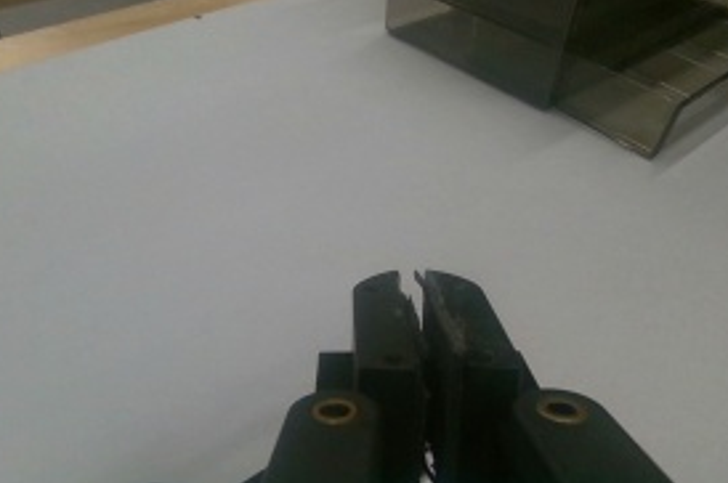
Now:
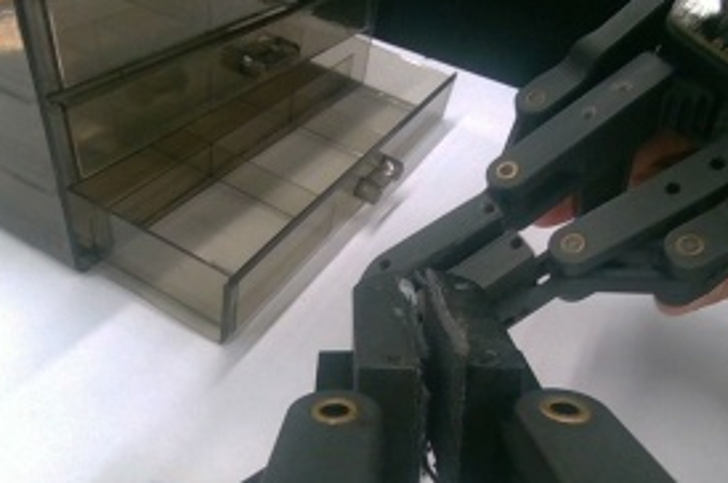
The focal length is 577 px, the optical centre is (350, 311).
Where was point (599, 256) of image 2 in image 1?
out of view
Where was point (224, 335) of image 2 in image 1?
[654, 153]
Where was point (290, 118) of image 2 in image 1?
[680, 32]
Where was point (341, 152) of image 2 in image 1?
[722, 62]
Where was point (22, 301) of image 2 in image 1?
[508, 122]
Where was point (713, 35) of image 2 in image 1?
out of view
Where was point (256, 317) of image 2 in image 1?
[671, 151]
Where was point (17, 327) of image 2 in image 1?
[510, 134]
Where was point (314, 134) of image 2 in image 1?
[696, 48]
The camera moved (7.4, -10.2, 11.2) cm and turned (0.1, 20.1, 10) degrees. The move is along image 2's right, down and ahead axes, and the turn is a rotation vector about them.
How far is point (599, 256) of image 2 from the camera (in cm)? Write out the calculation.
Match in image 1: out of view, so can't triangulate
Estimated depth ≈ 12.2 cm
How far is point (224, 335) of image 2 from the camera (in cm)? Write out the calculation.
Match in image 1: (654, 153)
Lens distortion: small
Without the rotation = (654, 153) rotated by (-0.1, -20.1, -10) degrees = (401, 141)
Shift in y = 141 − 335 = -194 px
Pixels from centre = 141 − 311 = -170 px
Depth = (focal length × move down − pixels from centre × move ahead) ÷ shift = (577 × (-10.2) − (-170) × 11.2) ÷ (-194) = (-5885.4 − (-1904)) ÷ (-194) = -3981.4 ÷ (-194) = 20.5 cm
